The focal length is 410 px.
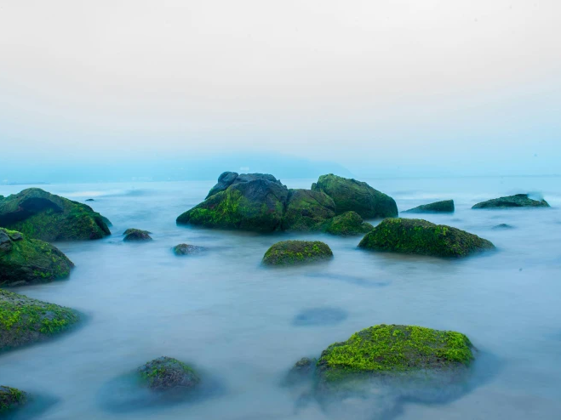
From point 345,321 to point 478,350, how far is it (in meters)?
1.89

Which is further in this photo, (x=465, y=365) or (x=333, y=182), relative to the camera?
(x=333, y=182)

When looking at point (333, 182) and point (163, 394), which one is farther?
point (333, 182)

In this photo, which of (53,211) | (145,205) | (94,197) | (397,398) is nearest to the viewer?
(397,398)

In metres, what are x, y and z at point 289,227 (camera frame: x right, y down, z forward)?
(0.36, 0.67, 15.75)

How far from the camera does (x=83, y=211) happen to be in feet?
49.8

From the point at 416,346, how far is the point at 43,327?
4.67 m

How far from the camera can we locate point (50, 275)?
28.3 feet

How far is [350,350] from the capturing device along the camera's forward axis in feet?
13.9

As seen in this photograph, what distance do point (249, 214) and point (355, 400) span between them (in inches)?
500

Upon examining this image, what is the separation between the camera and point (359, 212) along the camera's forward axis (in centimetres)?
1862

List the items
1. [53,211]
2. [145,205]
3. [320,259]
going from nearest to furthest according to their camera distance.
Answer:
[320,259]
[53,211]
[145,205]

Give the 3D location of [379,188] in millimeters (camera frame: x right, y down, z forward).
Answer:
(18051, -3939, 73445)

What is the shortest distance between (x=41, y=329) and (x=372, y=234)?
320 inches

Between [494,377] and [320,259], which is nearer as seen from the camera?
[494,377]

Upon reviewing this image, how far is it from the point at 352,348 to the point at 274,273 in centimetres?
485

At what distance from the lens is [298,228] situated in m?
15.6

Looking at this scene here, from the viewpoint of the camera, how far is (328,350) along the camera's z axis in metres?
4.39

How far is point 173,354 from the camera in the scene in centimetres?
510

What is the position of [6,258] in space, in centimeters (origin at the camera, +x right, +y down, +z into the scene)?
(-509, 91, 799)

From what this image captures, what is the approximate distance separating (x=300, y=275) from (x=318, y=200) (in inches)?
334

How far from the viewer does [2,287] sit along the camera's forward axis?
786 cm

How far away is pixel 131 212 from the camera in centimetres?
2669
